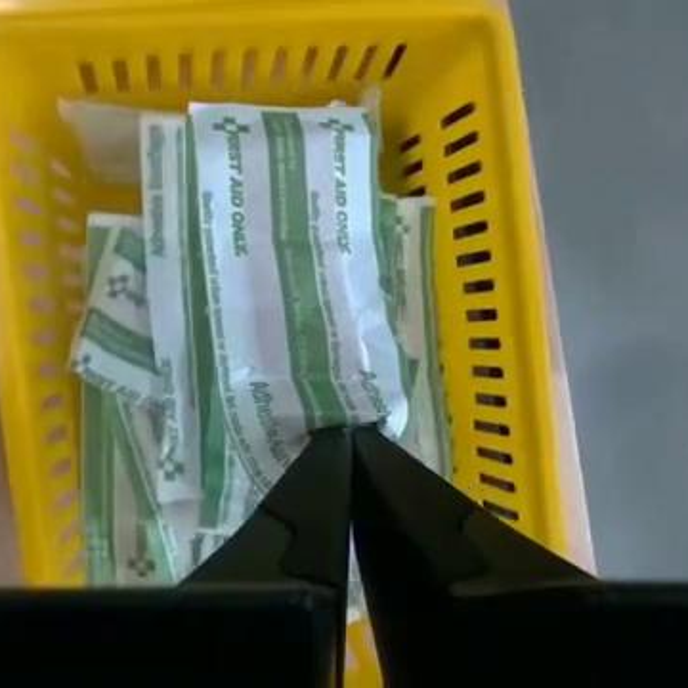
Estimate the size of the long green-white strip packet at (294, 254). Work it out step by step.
Real size ≈ 5.8 cm
Edge pixels: (277, 107), (315, 426)
Size in the image = √((315 - 277)² + (426 - 107)²) = 321 px
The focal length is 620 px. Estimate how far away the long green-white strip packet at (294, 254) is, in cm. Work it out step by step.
Depth = focal length × real size / size in the image = 620 × 5.8 / 321 = 11.2 cm
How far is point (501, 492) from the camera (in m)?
0.148
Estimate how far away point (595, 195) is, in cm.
110.3
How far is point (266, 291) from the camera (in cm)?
10.9
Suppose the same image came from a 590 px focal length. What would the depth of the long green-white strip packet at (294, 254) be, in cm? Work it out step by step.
Depth = focal length × real size / size in the image = 590 × 5.8 / 321 = 10.7 cm
